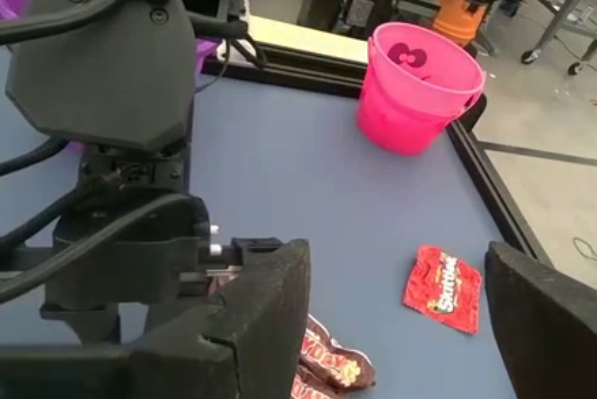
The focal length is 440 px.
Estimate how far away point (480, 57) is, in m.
3.308
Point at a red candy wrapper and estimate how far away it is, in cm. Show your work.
Pixel: (442, 292)
Edge pixels: (410, 273), (477, 300)
Apparent size = sqrt((477 - 410)^2 + (300 - 273)^2) = 72 px
Physical size ≈ 7.2 cm
Distance = focal length * physical size / apparent size = 440 * 7.2 / 72 = 44.0 cm
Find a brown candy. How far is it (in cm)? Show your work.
Pixel: (339, 365)
Edge pixels: (320, 379), (343, 347)
Apparent size = sqrt((343 - 320)^2 + (379 - 347)^2) = 39 px
Physical size ≈ 2.9 cm
Distance = focal length * physical size / apparent size = 440 * 2.9 / 39 = 32.7 cm
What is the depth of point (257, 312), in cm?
6.6
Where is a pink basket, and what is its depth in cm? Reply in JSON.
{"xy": [420, 93], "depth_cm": 48.6}
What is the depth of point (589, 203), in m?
2.340
